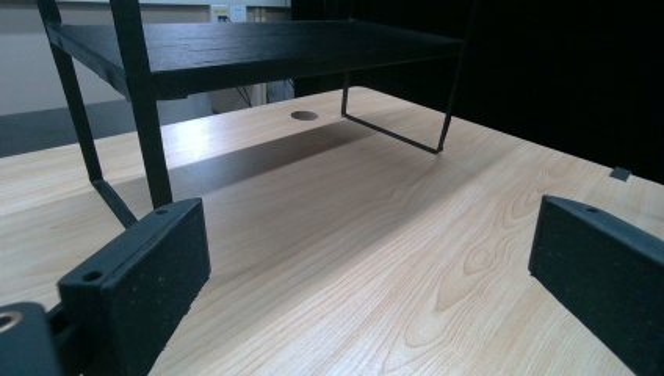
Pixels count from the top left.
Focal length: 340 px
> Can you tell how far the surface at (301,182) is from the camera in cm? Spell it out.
fifty-five centimetres
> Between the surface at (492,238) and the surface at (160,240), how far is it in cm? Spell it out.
forty-seven centimetres
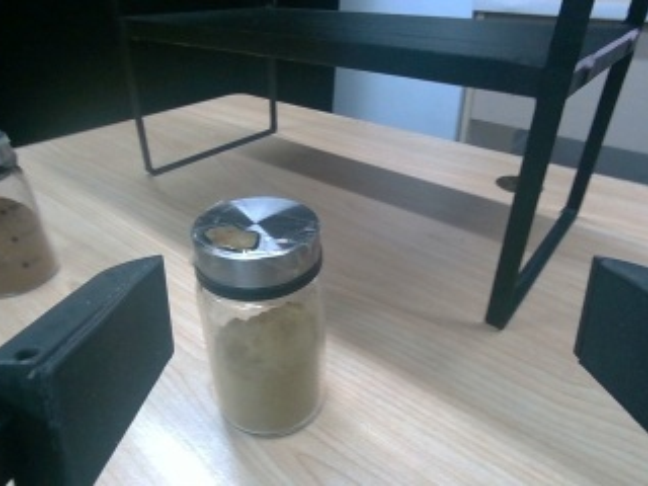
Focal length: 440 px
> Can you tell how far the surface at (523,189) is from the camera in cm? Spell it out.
thirty centimetres
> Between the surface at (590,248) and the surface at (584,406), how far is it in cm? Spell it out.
twenty-three centimetres
